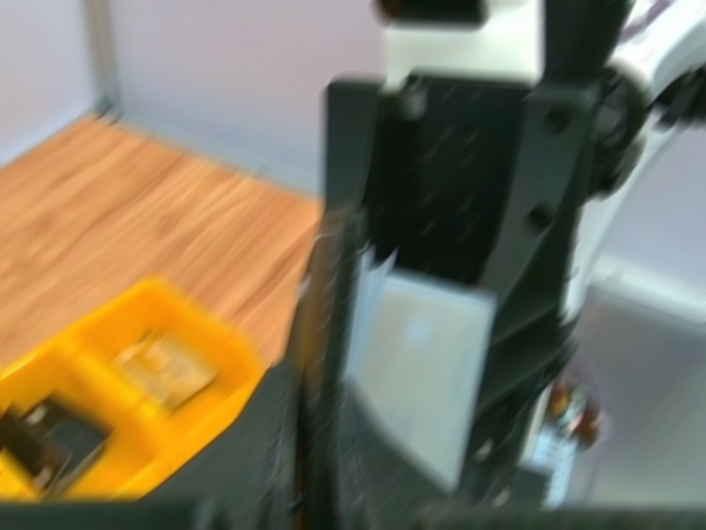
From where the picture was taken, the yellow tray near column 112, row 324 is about 689mm away.
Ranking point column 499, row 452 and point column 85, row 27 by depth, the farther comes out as point column 85, row 27.
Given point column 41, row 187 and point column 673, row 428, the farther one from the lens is point column 41, row 187.
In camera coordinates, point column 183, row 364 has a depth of 716mm.
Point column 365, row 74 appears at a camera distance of 941mm.
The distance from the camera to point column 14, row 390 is 614mm.
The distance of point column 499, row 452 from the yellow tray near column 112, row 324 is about 416mm.
